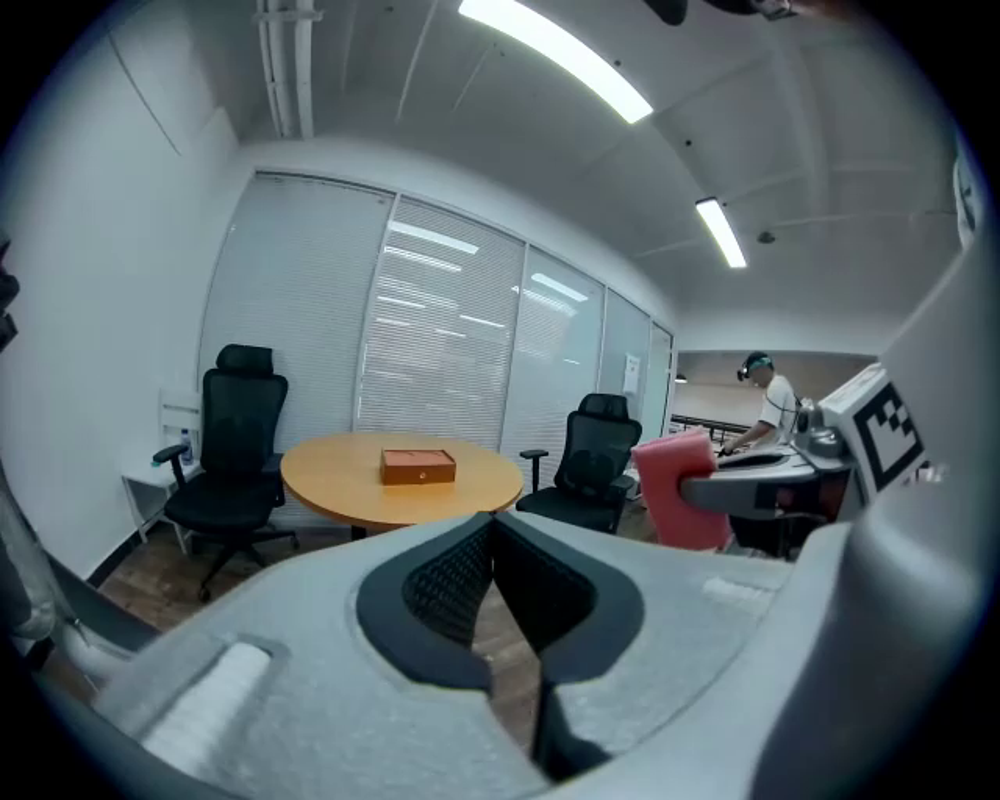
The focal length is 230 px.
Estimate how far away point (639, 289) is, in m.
2.92
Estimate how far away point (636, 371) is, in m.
2.94
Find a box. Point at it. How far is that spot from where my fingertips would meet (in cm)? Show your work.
Where the fingertips would meet: at (514, 505), depth ≈ 11.0 cm
Box: at (417, 464), depth ≈ 76.2 cm
Ahead = object depth - fingertip depth = 76.2 - 11.0 = 65.2 cm
Right of the fingertips ≈ -28.3 cm
Down from the fingertips ≈ 17.9 cm
Total distance = sqrt(ahead^2 + right^2 + down^2) = sqrt(65.2^2 + (-28.3)^2 + 17.9^2) = 73.3 cm
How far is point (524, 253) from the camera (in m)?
1.94
